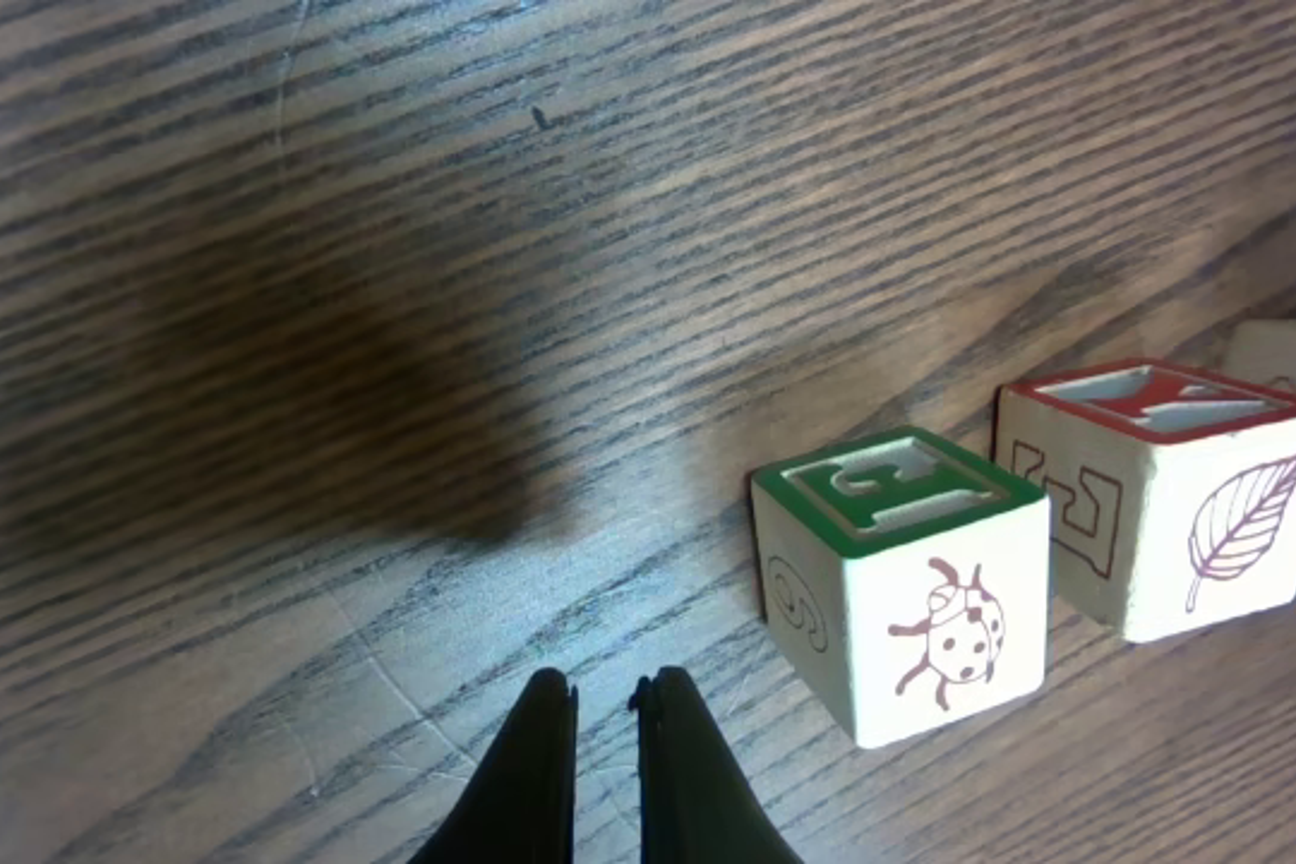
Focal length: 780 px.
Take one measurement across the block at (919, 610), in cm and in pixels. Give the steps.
Real span ≈ 4.1 cm
Edge pixels: (873, 438), (950, 721)
Span in pixels = √((950 - 873)² + (721 - 438)²) = 293 px
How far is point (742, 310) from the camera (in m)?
0.11
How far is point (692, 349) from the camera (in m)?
0.11
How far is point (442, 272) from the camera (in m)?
0.10
